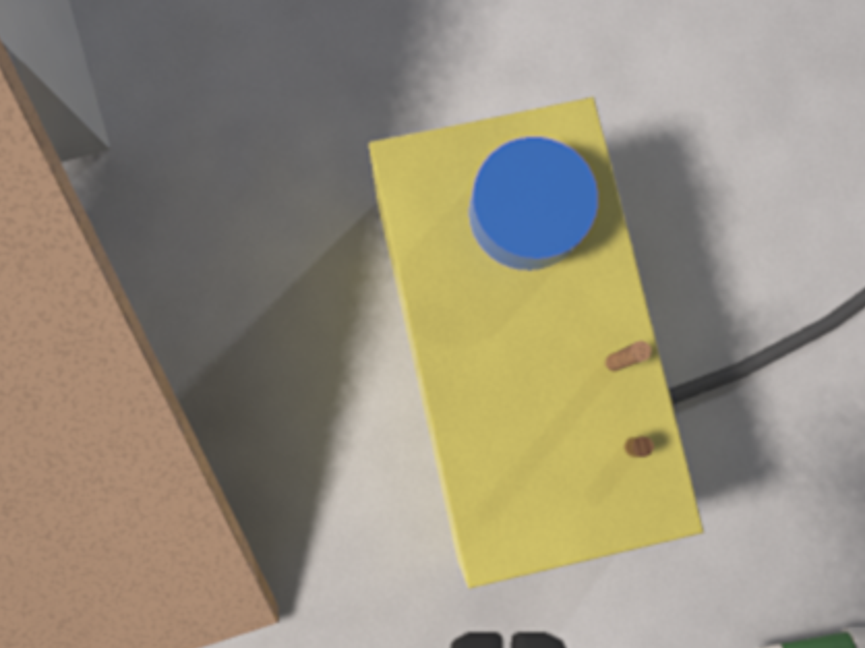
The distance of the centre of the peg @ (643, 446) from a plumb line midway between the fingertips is 1.8 in.
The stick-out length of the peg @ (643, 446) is 0.3 in.
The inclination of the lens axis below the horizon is 82 degrees.
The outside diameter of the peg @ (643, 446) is 0.2 in.
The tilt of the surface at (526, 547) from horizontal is 0 degrees.
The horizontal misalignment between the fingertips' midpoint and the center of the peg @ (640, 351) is 2.2 in.
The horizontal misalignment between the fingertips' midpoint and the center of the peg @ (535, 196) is 3.1 in.
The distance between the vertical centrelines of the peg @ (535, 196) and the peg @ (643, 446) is 2.3 in.
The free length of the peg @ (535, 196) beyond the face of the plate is 0.5 in.
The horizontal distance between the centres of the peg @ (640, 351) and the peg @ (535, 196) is 1.6 in.
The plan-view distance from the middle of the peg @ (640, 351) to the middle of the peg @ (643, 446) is 0.8 in.
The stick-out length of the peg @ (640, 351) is 1.0 in.
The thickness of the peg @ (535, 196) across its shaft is 1.1 in.
